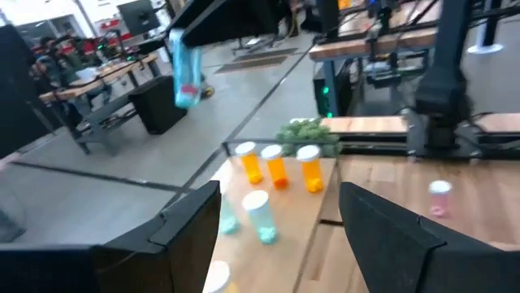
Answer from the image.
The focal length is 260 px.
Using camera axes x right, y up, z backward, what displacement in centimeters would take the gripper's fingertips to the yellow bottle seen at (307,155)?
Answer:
(4.7, 1.1, -21.8)
